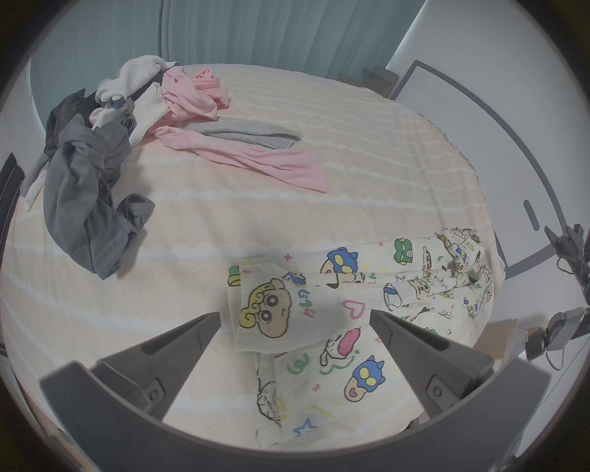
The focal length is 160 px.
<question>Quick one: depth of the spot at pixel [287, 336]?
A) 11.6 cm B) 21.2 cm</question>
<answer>A</answer>
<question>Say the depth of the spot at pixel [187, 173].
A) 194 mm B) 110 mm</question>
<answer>A</answer>
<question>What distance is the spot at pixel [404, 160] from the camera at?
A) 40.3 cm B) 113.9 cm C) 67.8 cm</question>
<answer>A</answer>
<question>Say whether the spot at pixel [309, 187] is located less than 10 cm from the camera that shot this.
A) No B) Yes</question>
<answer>A</answer>
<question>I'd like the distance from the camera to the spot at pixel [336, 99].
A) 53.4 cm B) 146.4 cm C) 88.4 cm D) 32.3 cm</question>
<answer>A</answer>
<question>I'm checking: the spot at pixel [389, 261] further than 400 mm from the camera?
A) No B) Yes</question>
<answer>A</answer>
